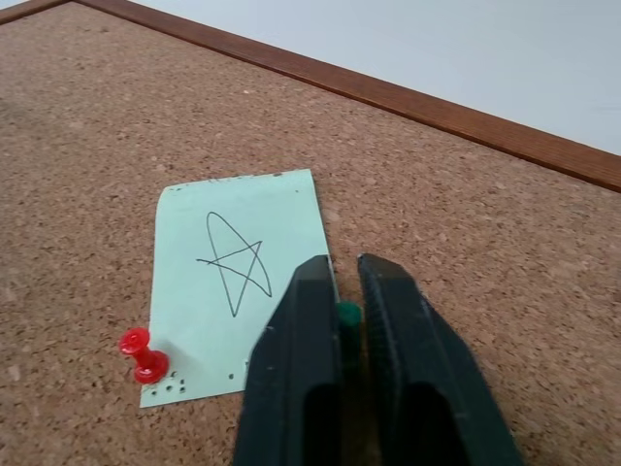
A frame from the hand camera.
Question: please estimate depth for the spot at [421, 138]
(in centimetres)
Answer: Estimated at 14.7 centimetres.

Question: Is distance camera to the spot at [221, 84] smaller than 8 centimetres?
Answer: No.

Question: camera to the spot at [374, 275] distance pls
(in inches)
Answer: 3.3 inches.

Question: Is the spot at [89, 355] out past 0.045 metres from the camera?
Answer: Yes.

